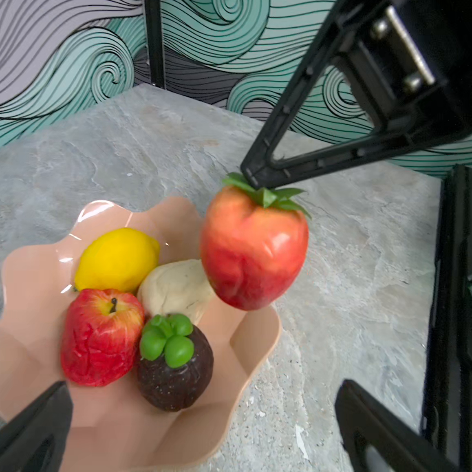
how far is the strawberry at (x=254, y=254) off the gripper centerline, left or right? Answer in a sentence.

The arm's lateral step to align the jaws with the strawberry at (x=254, y=254) is 25 millimeters right.

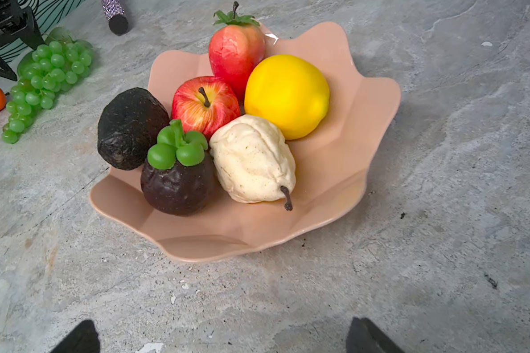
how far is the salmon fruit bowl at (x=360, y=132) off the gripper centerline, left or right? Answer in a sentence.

The arm's lateral step to align the jaws with the salmon fruit bowl at (x=360, y=132) is 106 millimeters right.

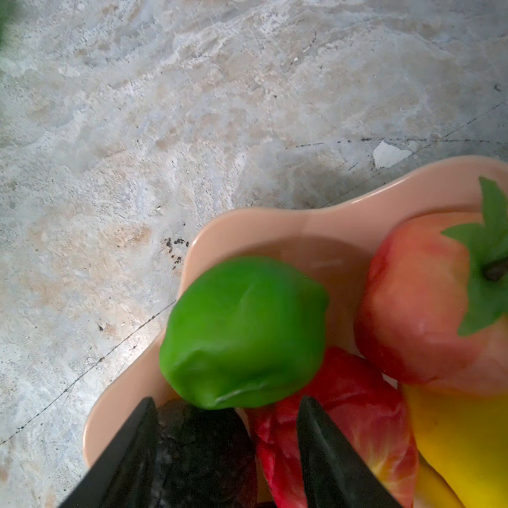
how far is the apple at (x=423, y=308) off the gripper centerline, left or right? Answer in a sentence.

The arm's lateral step to align the jaws with the apple at (x=423, y=308) is 60 millimeters right.

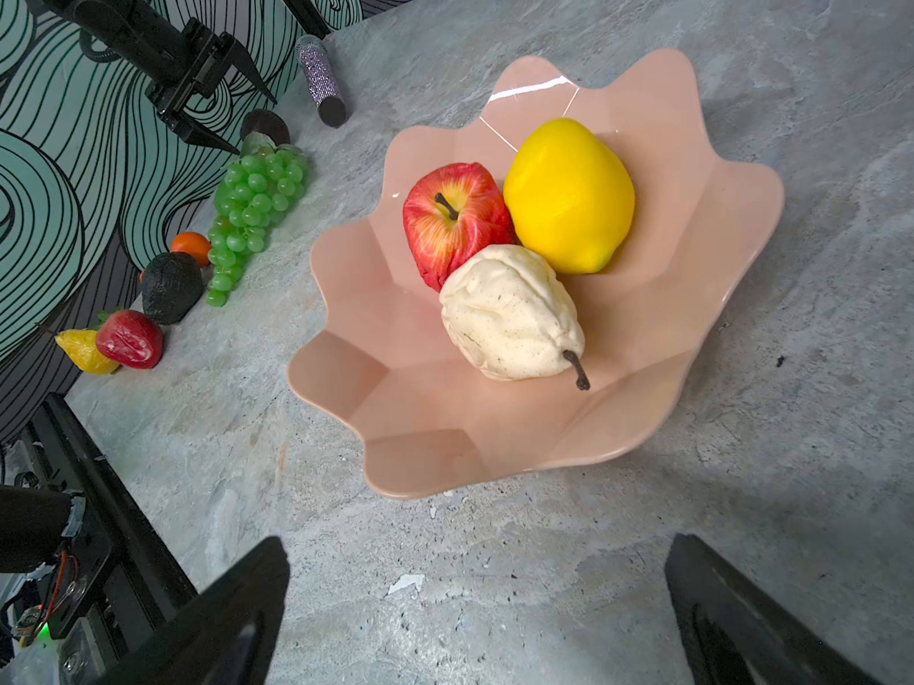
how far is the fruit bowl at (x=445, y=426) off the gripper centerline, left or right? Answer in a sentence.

The arm's lateral step to align the jaws with the fruit bowl is 13 millimeters left.

